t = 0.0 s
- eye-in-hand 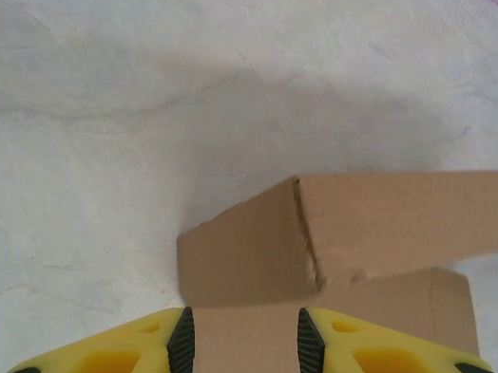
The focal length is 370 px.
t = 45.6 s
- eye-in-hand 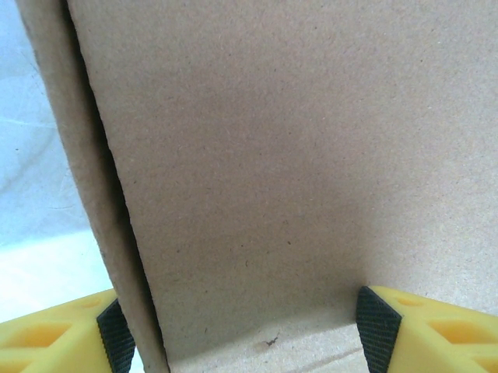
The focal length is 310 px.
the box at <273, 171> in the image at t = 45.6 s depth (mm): 74
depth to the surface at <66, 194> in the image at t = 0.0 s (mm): 256
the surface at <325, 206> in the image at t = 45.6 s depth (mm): 80
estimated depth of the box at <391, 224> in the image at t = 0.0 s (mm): 176
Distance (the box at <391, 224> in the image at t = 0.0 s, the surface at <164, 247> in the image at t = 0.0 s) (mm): 170
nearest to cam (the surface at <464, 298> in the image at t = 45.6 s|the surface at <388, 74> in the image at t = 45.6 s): surface at <388, 74> in the image at t = 45.6 s
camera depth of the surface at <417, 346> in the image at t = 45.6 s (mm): 62
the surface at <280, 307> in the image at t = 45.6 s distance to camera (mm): 86
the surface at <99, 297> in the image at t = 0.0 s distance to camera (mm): 253
